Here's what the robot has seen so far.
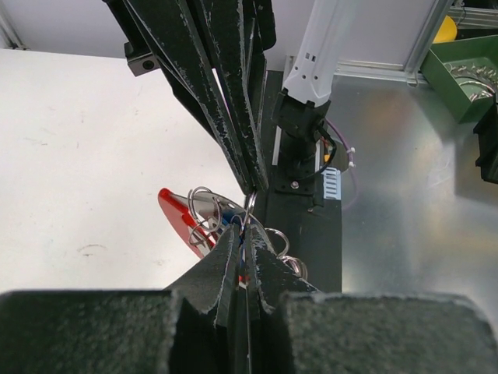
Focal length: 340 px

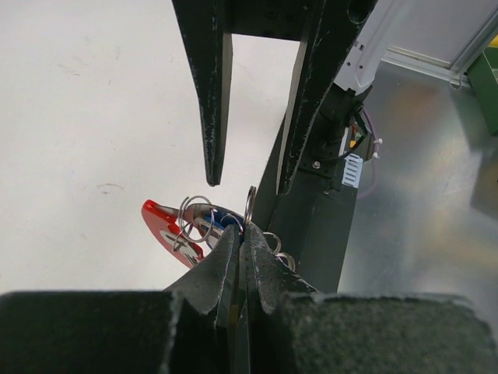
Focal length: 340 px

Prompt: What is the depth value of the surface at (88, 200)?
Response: about 54.4 cm

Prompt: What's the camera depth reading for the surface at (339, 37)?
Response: about 12.1 cm

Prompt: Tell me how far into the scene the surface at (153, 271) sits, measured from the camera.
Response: about 50.1 cm

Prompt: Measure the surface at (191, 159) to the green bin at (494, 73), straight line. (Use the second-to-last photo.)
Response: about 71.8 cm

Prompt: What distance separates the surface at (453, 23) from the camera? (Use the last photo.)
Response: about 68.9 cm

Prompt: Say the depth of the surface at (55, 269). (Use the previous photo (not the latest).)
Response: about 51.7 cm

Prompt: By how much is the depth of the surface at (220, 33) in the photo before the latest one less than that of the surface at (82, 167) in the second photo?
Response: 45.1 cm

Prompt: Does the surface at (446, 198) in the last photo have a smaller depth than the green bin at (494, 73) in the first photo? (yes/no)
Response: yes

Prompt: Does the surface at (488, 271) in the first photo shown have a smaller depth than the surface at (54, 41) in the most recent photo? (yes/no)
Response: yes

